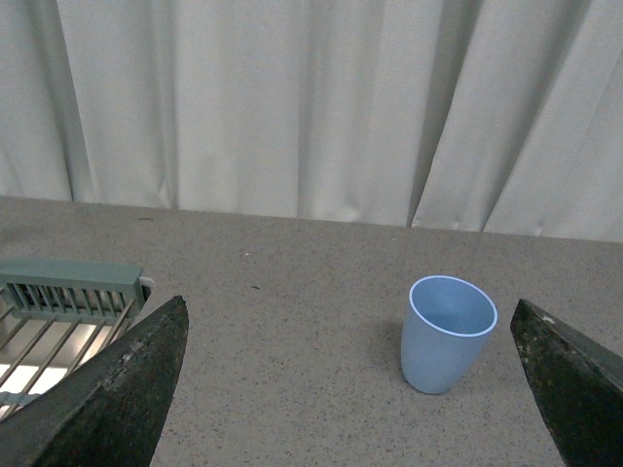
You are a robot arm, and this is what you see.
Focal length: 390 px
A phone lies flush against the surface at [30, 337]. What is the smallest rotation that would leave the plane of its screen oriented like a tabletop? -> 4 deg.
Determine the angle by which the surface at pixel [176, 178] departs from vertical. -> 3 deg.
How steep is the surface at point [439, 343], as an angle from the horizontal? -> 83 deg.
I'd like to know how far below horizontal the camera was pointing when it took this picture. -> 33 deg.
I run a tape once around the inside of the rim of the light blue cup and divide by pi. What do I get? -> 7.3 cm.
